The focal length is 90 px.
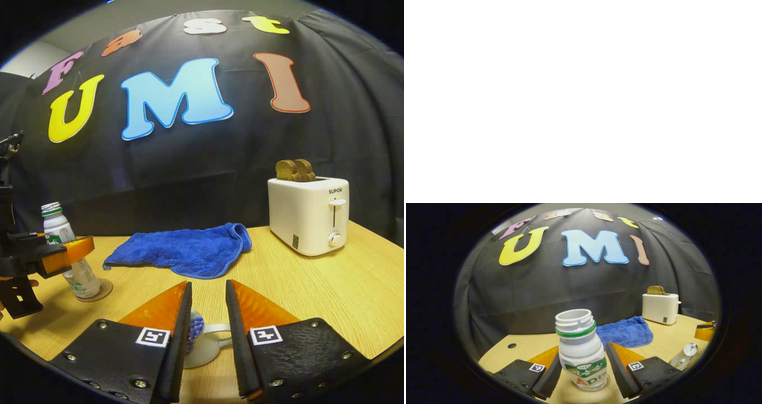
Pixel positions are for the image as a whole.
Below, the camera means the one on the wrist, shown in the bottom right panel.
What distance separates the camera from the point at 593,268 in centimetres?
41.6

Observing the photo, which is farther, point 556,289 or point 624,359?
point 556,289

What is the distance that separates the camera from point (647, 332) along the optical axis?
0.29 m

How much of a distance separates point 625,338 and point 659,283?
0.68 meters

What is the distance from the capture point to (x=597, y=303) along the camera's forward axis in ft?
1.48

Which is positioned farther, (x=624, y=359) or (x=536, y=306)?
(x=536, y=306)

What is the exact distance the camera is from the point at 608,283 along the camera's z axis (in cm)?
44.2

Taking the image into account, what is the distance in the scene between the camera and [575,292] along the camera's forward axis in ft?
1.38

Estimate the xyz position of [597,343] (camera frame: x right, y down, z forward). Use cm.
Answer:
(1.5, 4.8, 8.9)

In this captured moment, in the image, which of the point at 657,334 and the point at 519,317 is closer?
the point at 657,334

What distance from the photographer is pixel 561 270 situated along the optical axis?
39.1cm

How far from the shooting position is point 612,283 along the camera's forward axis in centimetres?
44.5

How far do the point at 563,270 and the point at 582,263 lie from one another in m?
0.10

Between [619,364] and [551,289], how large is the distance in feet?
1.34

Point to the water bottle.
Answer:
(581, 351)

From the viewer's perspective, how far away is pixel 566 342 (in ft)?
0.27

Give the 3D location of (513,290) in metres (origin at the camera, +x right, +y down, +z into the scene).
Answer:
(-0.365, -0.085, 0.346)

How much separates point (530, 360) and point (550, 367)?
0.03m
